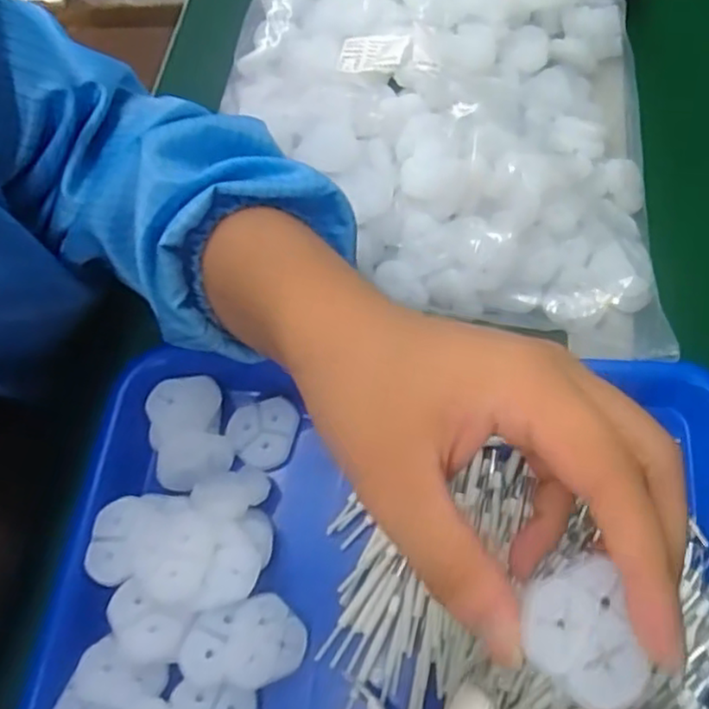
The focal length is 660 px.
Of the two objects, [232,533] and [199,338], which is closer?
[199,338]

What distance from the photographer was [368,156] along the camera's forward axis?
0.397m

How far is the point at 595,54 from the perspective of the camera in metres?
0.424

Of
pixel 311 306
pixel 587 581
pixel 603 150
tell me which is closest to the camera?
pixel 587 581

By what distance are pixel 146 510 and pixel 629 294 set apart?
11.04 inches

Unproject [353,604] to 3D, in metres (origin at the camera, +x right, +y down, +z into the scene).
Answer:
(0.005, 0.118, 0.356)

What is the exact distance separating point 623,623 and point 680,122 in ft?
2.843

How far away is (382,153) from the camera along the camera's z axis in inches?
15.72

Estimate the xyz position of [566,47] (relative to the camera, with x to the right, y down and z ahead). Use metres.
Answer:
(0.149, -0.220, 0.423)

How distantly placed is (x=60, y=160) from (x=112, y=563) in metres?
0.191

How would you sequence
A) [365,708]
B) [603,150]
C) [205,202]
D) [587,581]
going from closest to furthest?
1. [587,581]
2. [205,202]
3. [365,708]
4. [603,150]

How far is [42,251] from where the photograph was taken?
1.103 ft

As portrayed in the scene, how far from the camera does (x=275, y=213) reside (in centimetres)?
31.0

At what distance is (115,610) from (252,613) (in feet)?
0.200

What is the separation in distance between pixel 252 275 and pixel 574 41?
0.301 m

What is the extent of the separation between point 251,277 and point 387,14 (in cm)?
24.7

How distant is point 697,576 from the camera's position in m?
0.312

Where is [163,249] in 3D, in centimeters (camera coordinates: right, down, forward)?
(-7.7, -4.8, 29.7)

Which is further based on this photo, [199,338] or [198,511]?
[198,511]

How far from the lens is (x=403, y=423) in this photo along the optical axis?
213mm

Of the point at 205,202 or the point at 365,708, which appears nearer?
the point at 205,202

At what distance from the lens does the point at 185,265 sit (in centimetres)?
31.0

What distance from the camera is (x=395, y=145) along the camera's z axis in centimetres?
39.8
